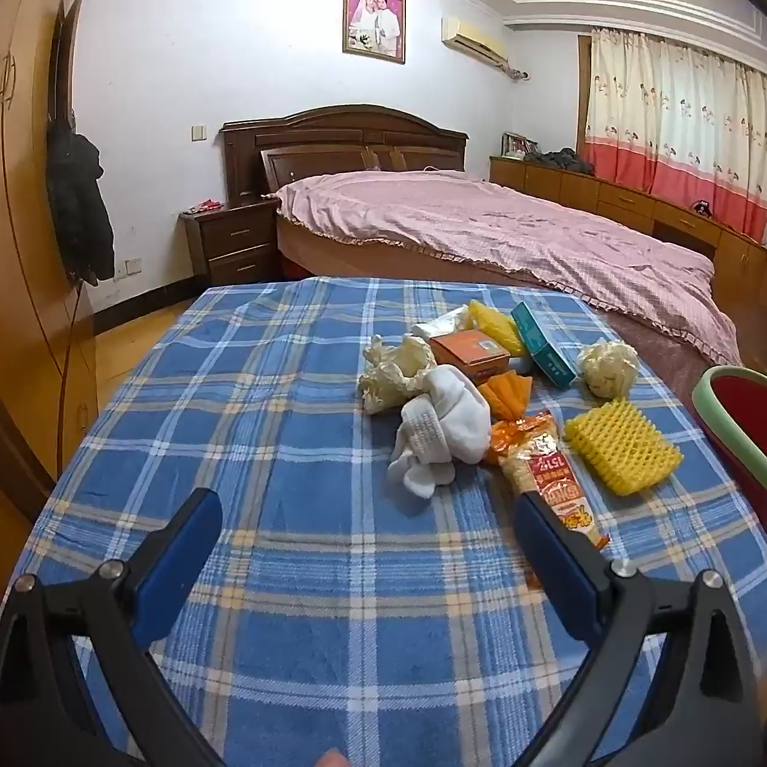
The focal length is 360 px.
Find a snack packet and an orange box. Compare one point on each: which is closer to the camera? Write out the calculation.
Snack packet: at (535, 464), depth ≈ 18.7 cm
Orange box: at (472, 353), depth ≈ 24.3 cm
Depths: 18.7 < 24.3
Closer: snack packet
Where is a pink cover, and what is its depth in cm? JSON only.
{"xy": [636, 275], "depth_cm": 74.0}
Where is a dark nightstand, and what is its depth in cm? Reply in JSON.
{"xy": [233, 243], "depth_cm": 159.1}
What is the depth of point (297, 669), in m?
0.13
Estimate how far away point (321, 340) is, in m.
0.36
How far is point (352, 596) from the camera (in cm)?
15.8
